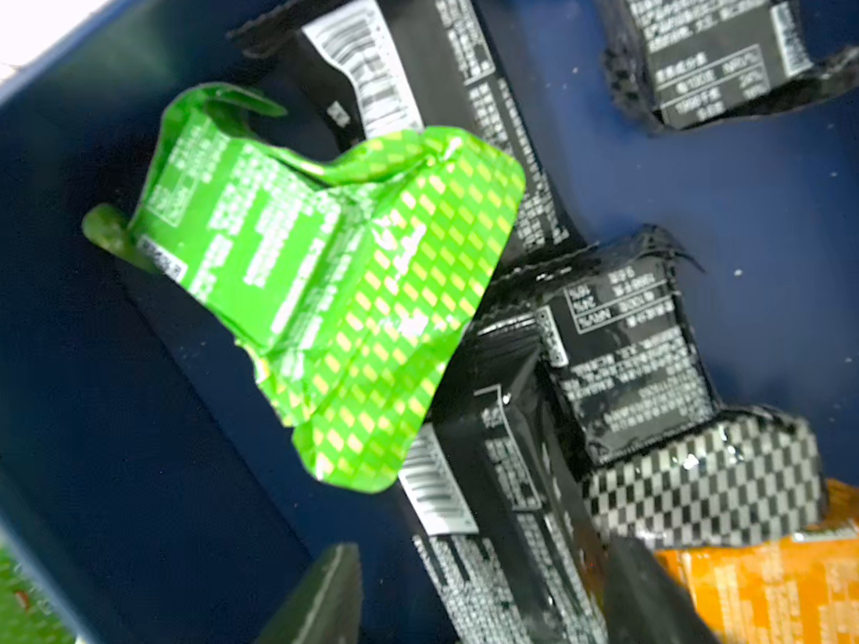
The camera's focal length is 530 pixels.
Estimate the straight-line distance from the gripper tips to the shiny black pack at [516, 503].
Roughly 0.018 meters.
